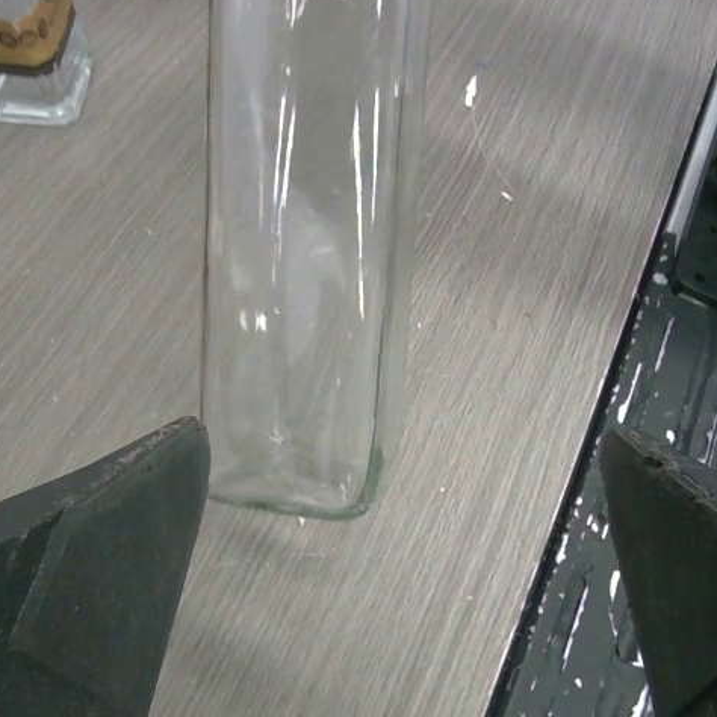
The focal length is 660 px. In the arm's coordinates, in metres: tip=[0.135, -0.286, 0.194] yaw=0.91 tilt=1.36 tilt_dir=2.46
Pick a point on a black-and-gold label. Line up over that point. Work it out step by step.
Black-and-gold label: at (20, 47)
Going straight down, the gripper lands at: (364, 574)
Offset right in the picture ≈ -0.195 m
Offset up in the picture ≈ 0.250 m
Picture right, in the arm's axes = (cos(yaw), sin(yaw)) = (cos(0.91), sin(0.91)) = (0.614, 0.790)
Picture up, in the arm's axes = (-sin(yaw), cos(yaw)) = (-0.790, 0.614)
Move = offset right · picture right + offset up · picture up = -0.195 · (0.614, 0.790) + 0.250 · (-0.790, 0.614) = (-0.317, -0.001) m
Target = tip + move = (0.135, -0.286) + (-0.317, -0.001) = (-0.182, -0.287) m
Length of the move = √((-0.317)² + (-0.001)²) = 0.317 m
Lined up before moving (within 0.02 m)? 0.317 ≥ 0.02, so no
